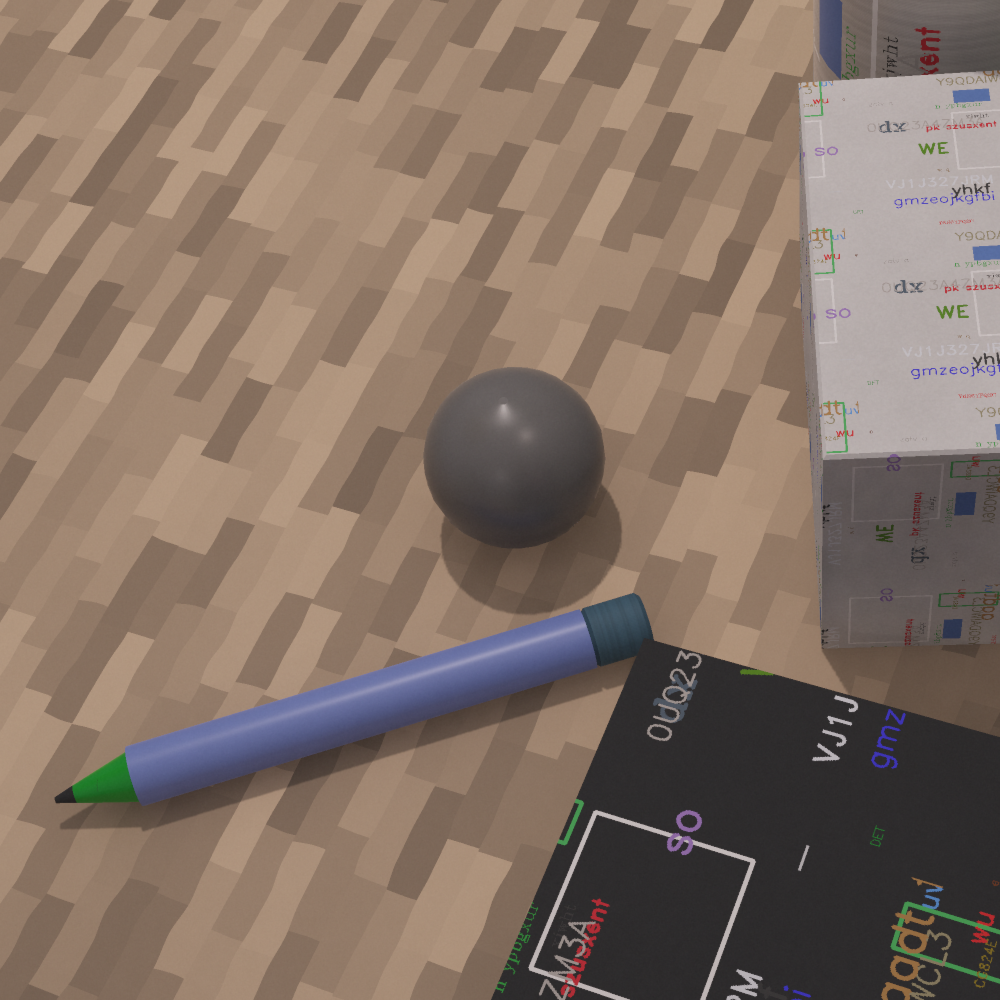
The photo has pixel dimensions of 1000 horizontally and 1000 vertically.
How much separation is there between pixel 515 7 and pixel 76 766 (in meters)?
0.28

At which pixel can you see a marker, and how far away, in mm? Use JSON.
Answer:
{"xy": [368, 704], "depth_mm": 485}

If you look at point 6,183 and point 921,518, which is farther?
point 6,183

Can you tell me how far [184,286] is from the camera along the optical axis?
0.59 metres

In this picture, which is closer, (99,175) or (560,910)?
(560,910)

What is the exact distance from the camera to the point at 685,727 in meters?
0.46

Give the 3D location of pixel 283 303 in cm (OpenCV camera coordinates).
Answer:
(-6.2, -5.6, 58.3)

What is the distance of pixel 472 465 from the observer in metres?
0.49

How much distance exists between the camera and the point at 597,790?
454 millimetres

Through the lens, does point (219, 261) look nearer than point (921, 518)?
No

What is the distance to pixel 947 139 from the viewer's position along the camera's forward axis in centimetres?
48.3

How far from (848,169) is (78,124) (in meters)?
0.27

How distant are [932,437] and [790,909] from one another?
0.341 feet

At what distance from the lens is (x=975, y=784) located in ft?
1.46

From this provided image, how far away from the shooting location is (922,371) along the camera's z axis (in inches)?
17.44

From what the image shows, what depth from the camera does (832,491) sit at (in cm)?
44.2

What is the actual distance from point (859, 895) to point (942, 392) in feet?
0.35

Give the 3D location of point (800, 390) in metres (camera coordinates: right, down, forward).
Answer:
(0.079, -0.029, 0.542)
